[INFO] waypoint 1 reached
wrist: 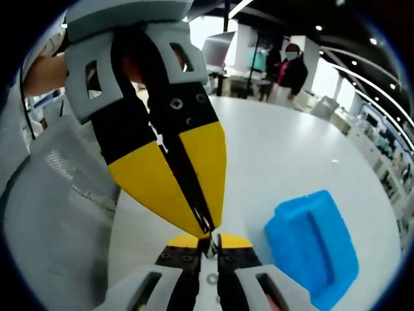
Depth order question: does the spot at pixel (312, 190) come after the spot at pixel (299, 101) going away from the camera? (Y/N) N
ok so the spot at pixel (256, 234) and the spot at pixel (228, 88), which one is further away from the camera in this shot spot at pixel (228, 88)
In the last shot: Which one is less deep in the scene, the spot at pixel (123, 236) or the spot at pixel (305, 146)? spot at pixel (123, 236)
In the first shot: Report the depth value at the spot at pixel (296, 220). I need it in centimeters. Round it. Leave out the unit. 18
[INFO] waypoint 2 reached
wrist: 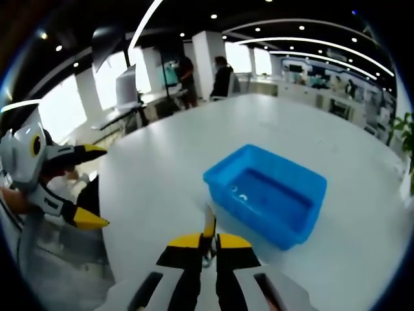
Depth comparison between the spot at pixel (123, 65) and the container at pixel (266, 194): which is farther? spot at pixel (123, 65)
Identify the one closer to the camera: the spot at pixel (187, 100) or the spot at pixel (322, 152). spot at pixel (322, 152)
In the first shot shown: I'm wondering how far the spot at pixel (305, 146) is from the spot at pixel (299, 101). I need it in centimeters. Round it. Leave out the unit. 332
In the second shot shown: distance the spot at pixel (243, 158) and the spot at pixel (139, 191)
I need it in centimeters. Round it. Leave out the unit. 23
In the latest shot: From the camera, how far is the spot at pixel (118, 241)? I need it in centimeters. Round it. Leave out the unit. 18
